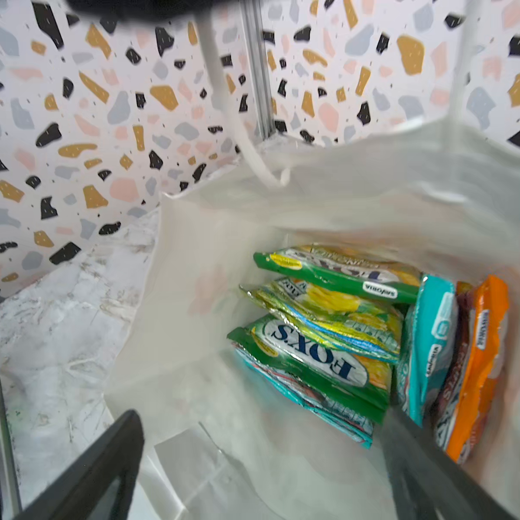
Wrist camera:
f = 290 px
1. Which way, right or left, should the view swing so the shot moves off the teal packet at 426,354 and onto the green packet at 334,268?
Left.
2. To measure how far the green packet at 334,268 is from the gripper, holding the tape's zero end at the green packet at 334,268, which way would the tape run as seen from the camera, right or left?
Left.
